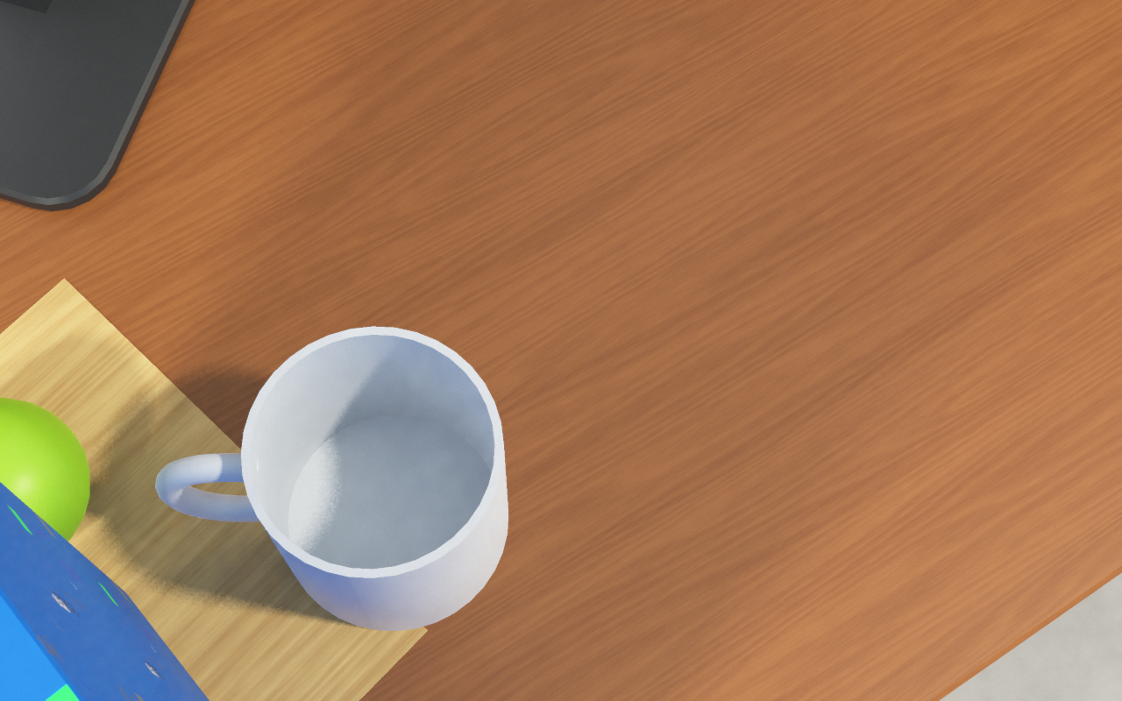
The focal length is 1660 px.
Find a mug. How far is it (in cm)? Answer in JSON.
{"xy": [367, 477], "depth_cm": 64.3}
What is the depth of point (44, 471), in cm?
59.2
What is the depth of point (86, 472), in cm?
61.4
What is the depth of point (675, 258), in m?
0.68
